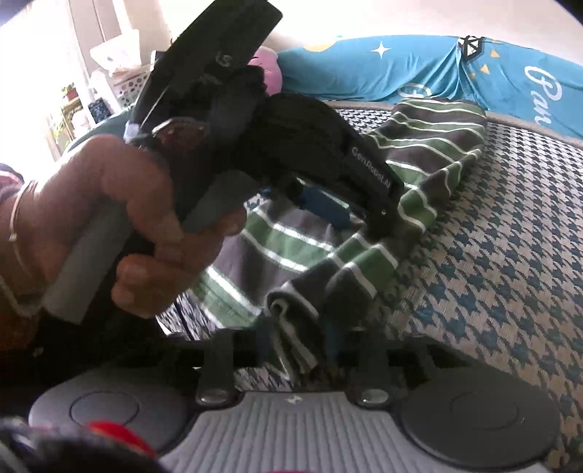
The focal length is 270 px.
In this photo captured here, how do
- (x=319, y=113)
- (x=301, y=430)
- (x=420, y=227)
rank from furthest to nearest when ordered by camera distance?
(x=420, y=227)
(x=319, y=113)
(x=301, y=430)

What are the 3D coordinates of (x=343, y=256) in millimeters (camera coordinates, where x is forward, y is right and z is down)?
(192, 34, 3)

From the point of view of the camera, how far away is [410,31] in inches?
17.57

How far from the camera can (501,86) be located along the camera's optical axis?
332mm

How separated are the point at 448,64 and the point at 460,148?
0.277 m

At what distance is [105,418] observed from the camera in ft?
0.130

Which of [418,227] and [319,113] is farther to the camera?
[418,227]

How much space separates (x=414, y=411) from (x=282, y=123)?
0.117 metres

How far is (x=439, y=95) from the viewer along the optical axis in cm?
42.7

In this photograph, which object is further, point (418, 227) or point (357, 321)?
point (418, 227)

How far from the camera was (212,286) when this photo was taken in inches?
8.50

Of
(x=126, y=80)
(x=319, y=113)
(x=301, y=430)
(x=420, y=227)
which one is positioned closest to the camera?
(x=301, y=430)

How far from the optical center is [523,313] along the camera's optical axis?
0.132 metres

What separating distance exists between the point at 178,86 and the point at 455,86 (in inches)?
21.34

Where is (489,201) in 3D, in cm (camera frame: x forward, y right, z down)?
(21.9, 19.5, -5.1)

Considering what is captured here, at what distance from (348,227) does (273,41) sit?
795 mm

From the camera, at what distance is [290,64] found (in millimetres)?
607

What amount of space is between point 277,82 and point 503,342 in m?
0.683

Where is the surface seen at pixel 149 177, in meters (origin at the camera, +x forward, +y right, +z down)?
(0.097, -0.059, -0.031)

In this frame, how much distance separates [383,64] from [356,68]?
2.72 inches

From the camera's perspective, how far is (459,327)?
0.143m

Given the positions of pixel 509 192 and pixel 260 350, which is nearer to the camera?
pixel 260 350

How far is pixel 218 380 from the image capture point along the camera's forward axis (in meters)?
0.062
